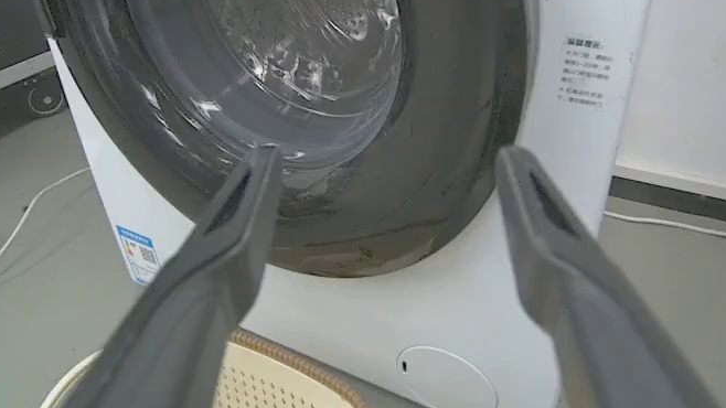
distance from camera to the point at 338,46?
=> 47.2 cm.
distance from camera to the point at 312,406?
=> 58.9 cm.
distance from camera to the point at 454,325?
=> 55.2 cm.
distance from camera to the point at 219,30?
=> 54.3 cm.
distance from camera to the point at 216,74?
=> 57.4 cm.
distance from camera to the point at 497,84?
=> 33.0 cm.
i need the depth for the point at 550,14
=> 33.5 cm.
